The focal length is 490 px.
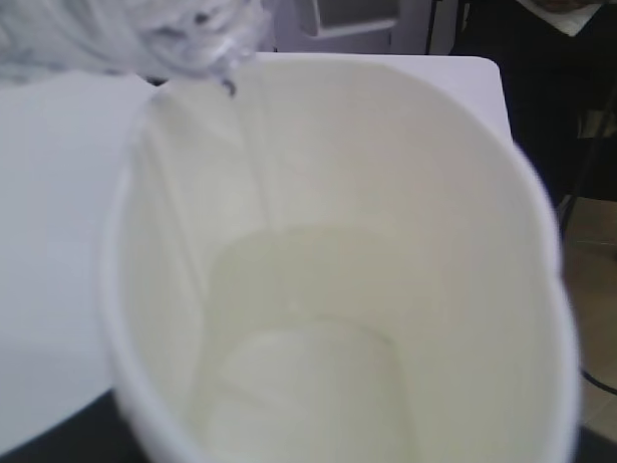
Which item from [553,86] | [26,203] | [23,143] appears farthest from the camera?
[553,86]

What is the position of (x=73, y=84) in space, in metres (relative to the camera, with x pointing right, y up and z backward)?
(-0.292, 0.182, -0.610)

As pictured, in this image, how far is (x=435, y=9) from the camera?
135.6 centimetres

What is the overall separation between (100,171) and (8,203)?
81 millimetres

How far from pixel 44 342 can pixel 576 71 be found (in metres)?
1.212

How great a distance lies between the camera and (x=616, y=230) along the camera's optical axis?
57.71 inches

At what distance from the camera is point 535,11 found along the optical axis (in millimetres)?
1017

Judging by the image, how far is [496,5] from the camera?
1147 mm

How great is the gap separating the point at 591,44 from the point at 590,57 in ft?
0.097

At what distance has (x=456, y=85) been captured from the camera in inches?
21.52

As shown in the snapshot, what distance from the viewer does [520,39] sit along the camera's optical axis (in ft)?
3.654

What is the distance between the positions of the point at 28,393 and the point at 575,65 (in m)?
1.184

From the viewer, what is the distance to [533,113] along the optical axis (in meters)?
1.216

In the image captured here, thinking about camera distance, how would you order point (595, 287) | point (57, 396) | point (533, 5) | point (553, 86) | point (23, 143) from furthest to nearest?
point (595, 287), point (553, 86), point (533, 5), point (23, 143), point (57, 396)

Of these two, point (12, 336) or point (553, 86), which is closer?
point (12, 336)

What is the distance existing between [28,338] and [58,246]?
0.293 ft

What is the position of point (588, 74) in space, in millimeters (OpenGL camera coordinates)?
(644, 361, -1139)

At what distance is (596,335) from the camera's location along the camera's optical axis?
1.222 metres

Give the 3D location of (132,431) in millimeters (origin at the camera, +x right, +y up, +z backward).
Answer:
(-25, -28, -71)

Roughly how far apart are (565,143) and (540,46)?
29.5 centimetres

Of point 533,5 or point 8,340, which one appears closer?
point 8,340

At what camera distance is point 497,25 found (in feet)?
3.799

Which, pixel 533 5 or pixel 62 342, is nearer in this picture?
pixel 62 342
